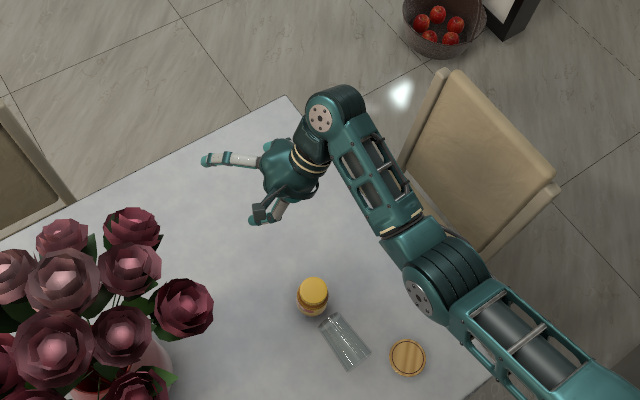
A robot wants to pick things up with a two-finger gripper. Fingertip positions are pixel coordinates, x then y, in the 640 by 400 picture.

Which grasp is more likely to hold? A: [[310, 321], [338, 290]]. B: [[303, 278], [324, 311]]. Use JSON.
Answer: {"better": "B", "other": "slips"}

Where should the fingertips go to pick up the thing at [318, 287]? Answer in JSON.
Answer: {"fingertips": [[292, 292], [332, 299]]}

